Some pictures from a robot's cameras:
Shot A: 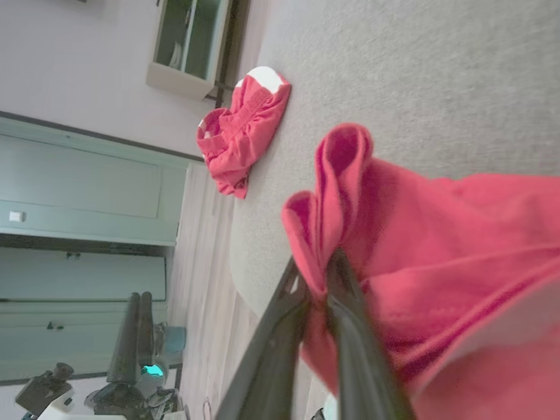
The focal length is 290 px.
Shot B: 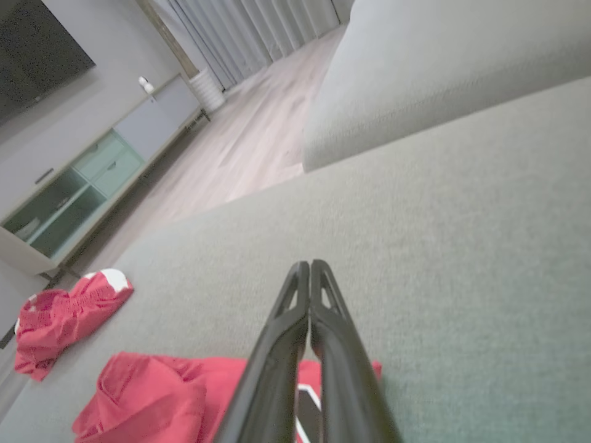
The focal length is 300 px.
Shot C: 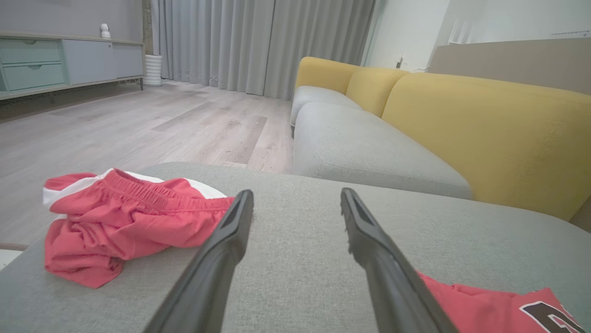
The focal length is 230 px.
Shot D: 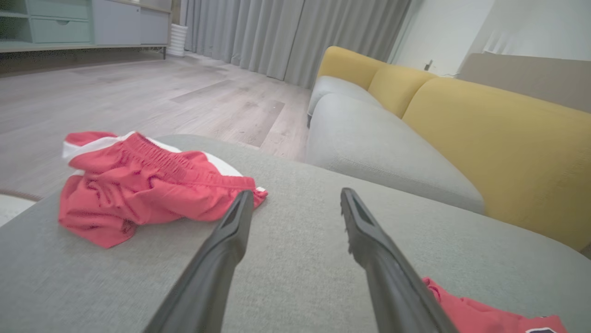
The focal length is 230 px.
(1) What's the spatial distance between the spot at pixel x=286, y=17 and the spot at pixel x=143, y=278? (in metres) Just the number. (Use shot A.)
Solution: 3.36
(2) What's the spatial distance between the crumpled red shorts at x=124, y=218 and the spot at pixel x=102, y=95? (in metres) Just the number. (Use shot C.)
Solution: 2.71
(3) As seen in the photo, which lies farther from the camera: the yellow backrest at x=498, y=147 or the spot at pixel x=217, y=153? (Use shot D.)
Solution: yellow backrest at x=498, y=147
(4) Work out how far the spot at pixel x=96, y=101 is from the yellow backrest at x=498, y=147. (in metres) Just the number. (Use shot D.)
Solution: 1.94
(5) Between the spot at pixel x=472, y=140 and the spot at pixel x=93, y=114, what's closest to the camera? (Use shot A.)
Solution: spot at pixel x=472, y=140
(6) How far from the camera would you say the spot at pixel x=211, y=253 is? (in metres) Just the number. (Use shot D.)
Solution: 0.07
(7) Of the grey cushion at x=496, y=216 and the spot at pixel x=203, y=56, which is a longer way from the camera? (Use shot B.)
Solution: spot at pixel x=203, y=56
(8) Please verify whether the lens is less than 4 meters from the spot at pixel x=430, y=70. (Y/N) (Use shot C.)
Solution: Y
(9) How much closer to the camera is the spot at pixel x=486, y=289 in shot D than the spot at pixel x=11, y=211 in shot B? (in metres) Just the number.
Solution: 1.39
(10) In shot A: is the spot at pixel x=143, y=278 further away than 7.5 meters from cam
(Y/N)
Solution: N
